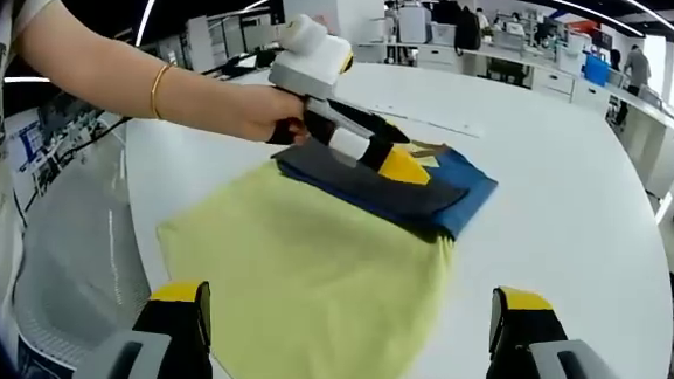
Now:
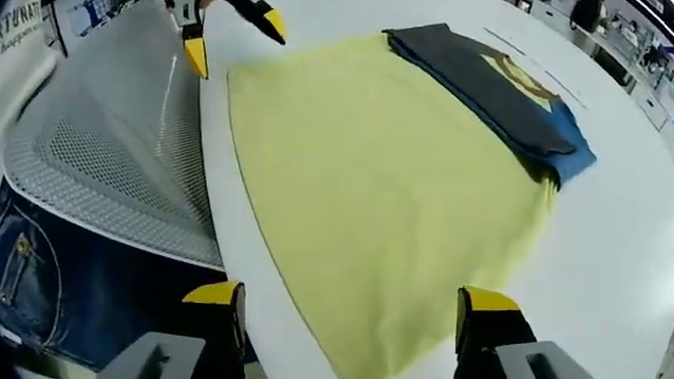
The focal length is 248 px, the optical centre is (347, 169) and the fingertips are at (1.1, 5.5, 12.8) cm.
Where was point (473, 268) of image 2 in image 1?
[384, 339]
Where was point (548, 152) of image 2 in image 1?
[433, 213]
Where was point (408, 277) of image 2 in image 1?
[331, 362]
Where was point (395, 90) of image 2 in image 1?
[287, 214]
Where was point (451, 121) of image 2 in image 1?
[338, 225]
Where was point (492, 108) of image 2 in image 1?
[374, 195]
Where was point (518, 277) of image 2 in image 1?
[430, 332]
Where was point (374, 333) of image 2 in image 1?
out of view
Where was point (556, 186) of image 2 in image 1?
[450, 239]
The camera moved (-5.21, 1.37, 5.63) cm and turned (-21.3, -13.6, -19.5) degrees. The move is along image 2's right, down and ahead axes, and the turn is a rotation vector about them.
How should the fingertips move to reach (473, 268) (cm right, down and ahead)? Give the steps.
Match in image 1: (384, 339)
Lens distortion: too large to triangulate
Depth ≈ 15.0 cm
Right of the camera ≈ 9.0 cm
Down from the camera ≈ 7.0 cm
From the fingertips = (right, down, depth) - fingertips = (9.0, 7.0, 15.0) - (1.1, 5.5, 12.8) = (7.9, 1.5, 2.2) cm
Between the fingers? no
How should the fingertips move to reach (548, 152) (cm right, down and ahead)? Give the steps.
Match in image 1: (433, 213)
Lens distortion: too large to triangulate
Depth ≈ 19.5 cm
Right of the camera ≈ 21.0 cm
Down from the camera ≈ -1.8 cm
From the fingertips = (right, down, depth) - fingertips = (21.0, -1.8, 19.5) - (1.1, 5.5, 12.8) = (19.9, -7.3, 6.7) cm
Between the fingers? no
